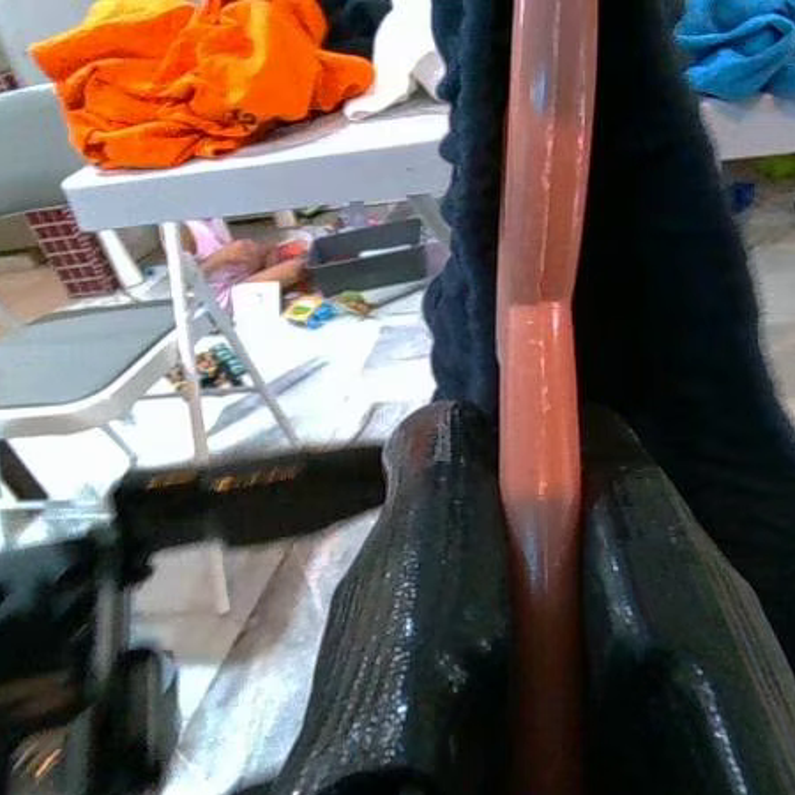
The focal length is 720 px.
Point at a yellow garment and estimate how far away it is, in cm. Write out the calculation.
Position in the image: (166, 83)
Opposite edges: (57, 83), (370, 83)
Size in the image = 370 - 57 = 313 px
Physical size ~ 27.8 cm
Distance = focal length * physical size / size in the image = 720 * 27.8 / 313 = 63.9 cm
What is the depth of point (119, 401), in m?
1.007
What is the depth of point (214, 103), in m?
0.618
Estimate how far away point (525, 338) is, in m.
0.074
